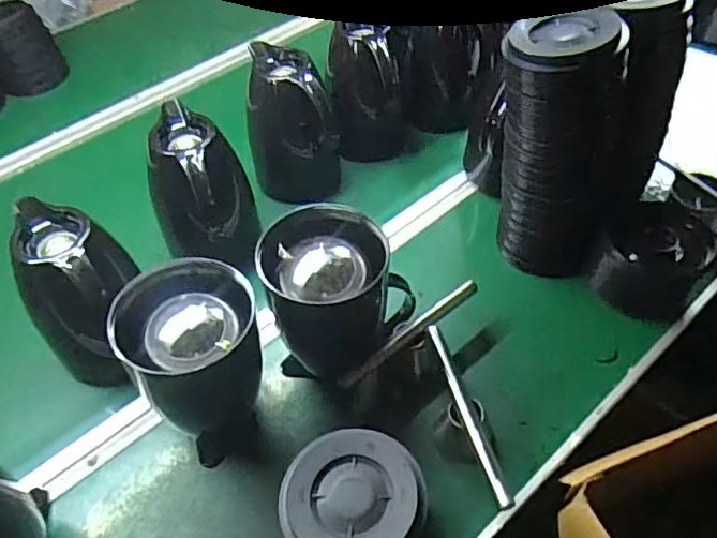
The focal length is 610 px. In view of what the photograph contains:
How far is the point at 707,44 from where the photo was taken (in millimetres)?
1143

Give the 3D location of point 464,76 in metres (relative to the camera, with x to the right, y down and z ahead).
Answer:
(0.167, -0.302, 0.955)

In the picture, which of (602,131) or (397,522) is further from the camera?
(602,131)

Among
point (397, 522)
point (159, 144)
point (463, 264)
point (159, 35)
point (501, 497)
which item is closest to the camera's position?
point (397, 522)

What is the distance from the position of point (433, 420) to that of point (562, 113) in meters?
0.369

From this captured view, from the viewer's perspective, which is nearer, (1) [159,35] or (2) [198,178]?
(2) [198,178]

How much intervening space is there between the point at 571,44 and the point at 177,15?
0.891 metres

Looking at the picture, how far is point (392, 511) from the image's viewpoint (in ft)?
1.637

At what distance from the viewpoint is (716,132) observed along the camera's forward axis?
95.7 cm

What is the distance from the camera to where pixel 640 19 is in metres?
0.637

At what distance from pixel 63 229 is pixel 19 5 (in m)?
0.668

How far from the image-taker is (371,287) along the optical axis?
598mm

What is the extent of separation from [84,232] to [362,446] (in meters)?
0.354

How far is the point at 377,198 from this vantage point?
88.8 centimetres

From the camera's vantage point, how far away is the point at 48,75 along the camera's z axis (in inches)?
44.13

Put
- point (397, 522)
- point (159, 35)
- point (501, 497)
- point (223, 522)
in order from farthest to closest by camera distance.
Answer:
point (159, 35) > point (223, 522) > point (501, 497) > point (397, 522)

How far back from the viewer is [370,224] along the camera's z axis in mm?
607

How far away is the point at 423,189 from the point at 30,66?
761 mm

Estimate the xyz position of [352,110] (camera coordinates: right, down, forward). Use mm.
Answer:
(-9, -234, 901)

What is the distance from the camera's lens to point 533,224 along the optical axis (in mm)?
775

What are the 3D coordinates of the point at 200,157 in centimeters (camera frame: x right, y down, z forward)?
(-17.9, -12.7, 69.1)

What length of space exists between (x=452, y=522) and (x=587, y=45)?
0.506 meters
